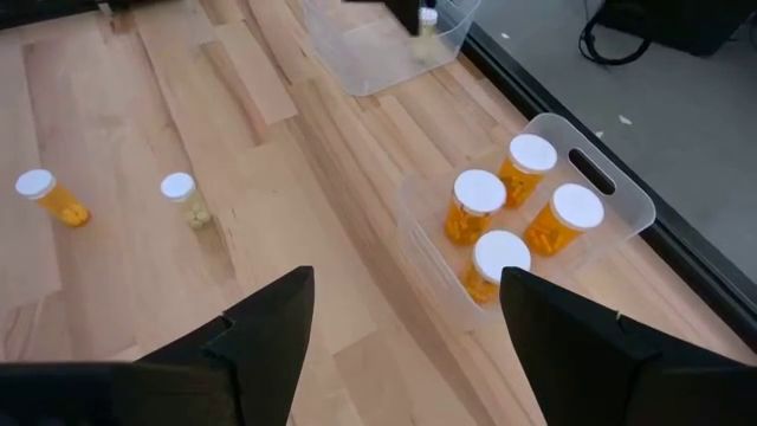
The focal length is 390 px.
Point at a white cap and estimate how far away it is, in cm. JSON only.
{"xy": [479, 187], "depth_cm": 33.3}
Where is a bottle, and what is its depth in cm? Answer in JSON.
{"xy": [38, 185], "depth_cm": 32.0}
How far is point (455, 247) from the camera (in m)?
0.385
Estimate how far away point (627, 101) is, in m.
1.836
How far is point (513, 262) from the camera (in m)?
0.305
